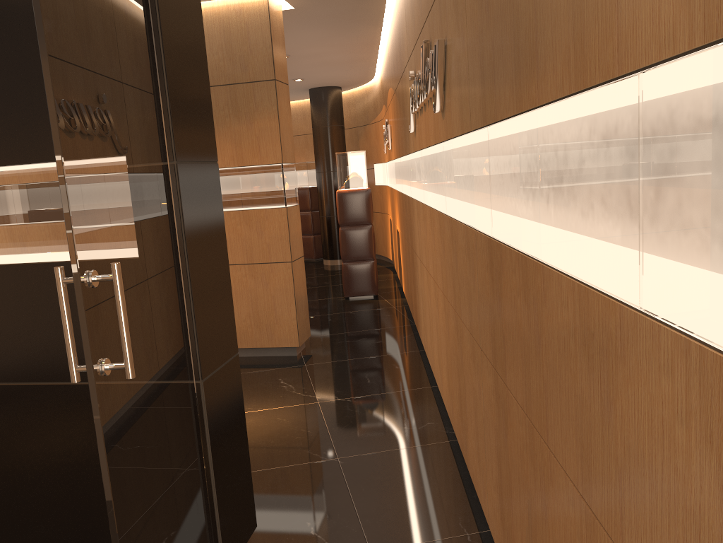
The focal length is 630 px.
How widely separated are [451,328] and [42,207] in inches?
86.9

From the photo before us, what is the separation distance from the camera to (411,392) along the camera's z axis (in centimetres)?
488

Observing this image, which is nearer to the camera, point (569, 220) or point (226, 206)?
point (569, 220)

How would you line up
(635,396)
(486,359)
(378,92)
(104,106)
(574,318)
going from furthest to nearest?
(378,92) → (486,359) → (104,106) → (574,318) → (635,396)

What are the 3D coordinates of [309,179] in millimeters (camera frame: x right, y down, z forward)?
(-1043, -1851, 12580)

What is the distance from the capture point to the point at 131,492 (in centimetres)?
182

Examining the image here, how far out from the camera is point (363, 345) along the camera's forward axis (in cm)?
631

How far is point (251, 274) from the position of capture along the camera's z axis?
6.01m

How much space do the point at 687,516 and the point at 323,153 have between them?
11089 mm

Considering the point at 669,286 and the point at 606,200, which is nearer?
the point at 669,286

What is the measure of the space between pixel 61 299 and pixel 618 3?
4.82ft

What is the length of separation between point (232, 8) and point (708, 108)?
548 centimetres

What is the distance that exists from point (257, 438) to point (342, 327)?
2939 mm

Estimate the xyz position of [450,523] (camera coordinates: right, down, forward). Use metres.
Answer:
(0.43, 1.23, 3.06)

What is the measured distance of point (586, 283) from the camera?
4.43ft

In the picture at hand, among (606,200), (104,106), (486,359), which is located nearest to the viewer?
(606,200)

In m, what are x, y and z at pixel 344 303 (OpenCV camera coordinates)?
(-0.22, 0.43, 8.40)

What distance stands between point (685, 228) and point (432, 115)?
9.95ft

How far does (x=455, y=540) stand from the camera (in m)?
2.92

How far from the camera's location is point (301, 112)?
13416mm

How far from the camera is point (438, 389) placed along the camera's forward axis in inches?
194

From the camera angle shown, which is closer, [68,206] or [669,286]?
[669,286]

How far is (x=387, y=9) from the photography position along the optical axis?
6.50 meters
